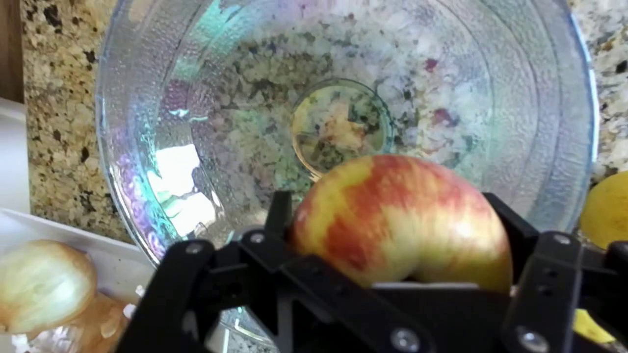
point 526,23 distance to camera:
18.9 centimetres
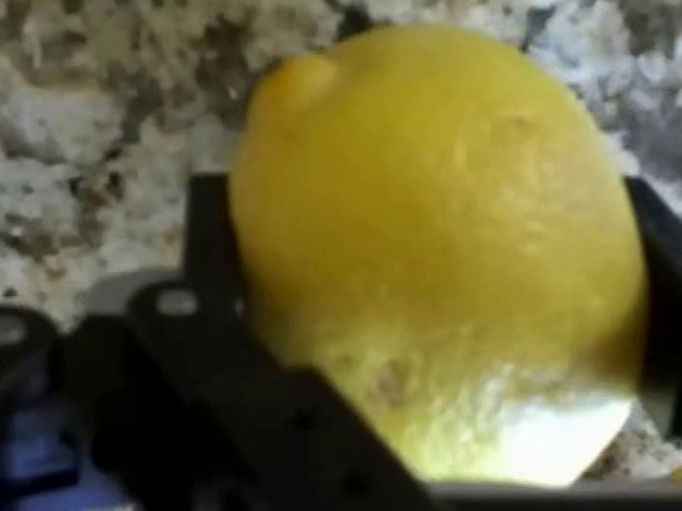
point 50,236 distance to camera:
19.7 centimetres
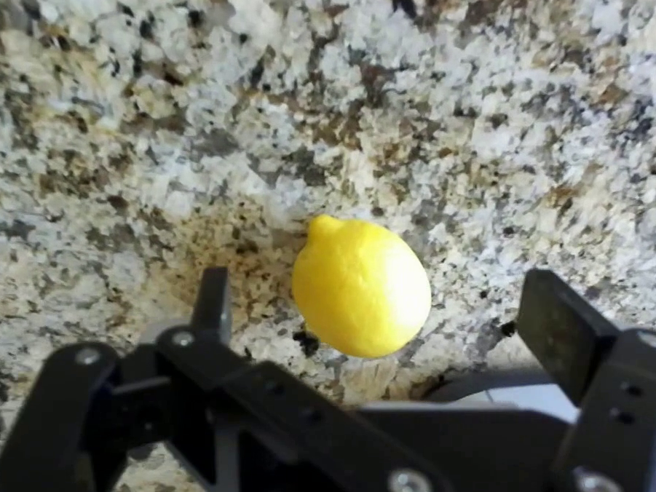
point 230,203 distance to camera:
24.9 centimetres
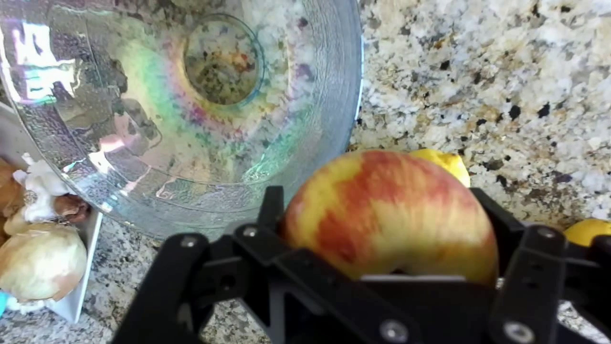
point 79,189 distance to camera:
31.3 centimetres
